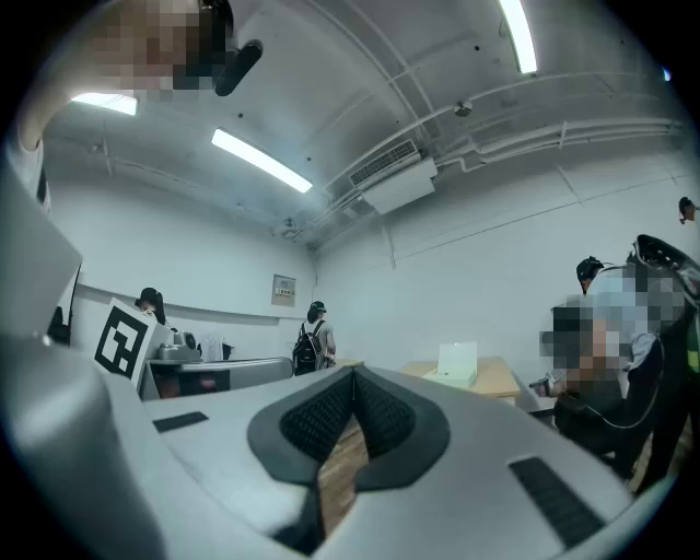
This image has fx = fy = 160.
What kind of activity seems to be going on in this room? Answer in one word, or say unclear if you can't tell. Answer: Unclear
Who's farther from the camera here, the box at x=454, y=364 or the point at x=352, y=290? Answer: The point at x=352, y=290
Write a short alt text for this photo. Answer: Fisheye view of people in a white-walled room
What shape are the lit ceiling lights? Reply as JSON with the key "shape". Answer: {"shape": "rectangular"}
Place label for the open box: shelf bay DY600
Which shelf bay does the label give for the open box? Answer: DY600
